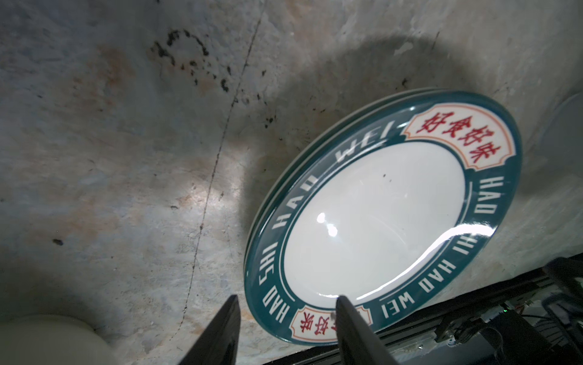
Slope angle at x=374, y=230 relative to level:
1 deg
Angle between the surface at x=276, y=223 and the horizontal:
29 deg
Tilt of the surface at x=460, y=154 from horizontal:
25 deg
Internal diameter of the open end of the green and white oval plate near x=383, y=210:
7 inches
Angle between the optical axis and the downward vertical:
34 deg
